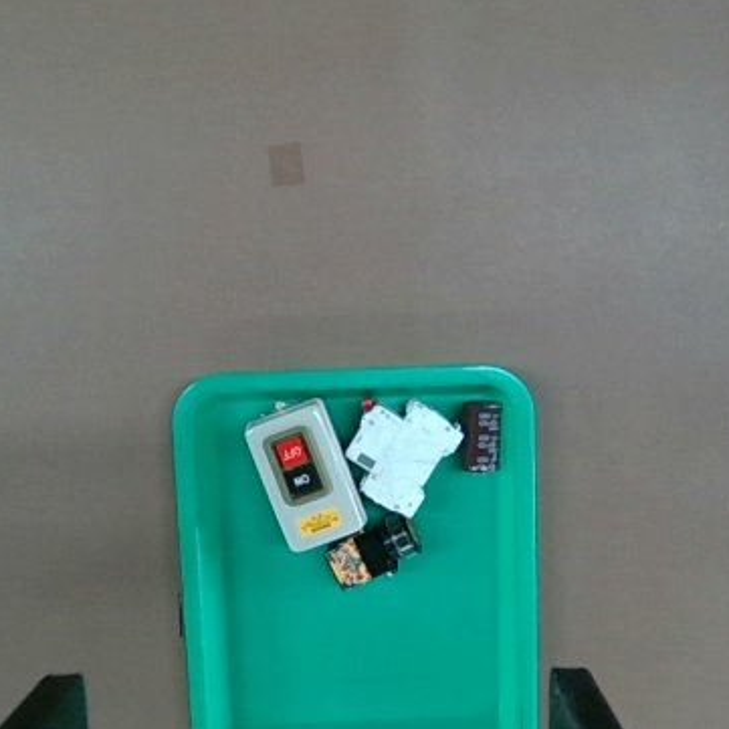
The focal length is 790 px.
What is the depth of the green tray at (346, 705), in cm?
59.6
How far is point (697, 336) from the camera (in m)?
0.59
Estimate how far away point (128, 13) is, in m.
0.56
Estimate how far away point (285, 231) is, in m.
0.58
